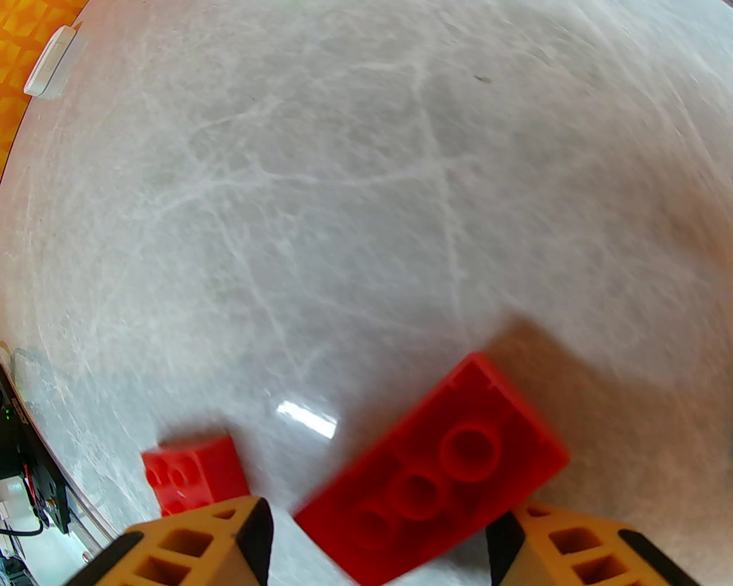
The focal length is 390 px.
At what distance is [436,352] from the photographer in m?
0.10

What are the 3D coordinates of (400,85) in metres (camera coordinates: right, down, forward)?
(0.010, -0.071, 0.104)

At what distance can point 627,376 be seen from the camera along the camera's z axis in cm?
8.3

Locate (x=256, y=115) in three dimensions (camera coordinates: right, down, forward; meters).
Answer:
(-0.041, -0.072, 0.121)

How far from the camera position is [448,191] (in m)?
0.10

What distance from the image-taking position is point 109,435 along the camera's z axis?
0.15 metres

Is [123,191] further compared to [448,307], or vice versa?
[123,191]

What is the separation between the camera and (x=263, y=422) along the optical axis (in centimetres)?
11.9

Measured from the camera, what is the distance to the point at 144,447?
0.466 ft

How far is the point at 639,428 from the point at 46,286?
0.31 meters

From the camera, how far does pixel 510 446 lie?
71 mm

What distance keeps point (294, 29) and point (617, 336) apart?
15.5 centimetres

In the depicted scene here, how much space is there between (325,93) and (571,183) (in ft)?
0.27

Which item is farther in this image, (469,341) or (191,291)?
(191,291)

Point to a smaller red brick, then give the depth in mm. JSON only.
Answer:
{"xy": [192, 475], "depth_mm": 105}

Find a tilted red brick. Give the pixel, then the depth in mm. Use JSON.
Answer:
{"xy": [435, 475], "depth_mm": 75}

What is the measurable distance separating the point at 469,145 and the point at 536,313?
0.163 ft

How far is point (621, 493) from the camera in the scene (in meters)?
0.08

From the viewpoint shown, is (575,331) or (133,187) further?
(133,187)
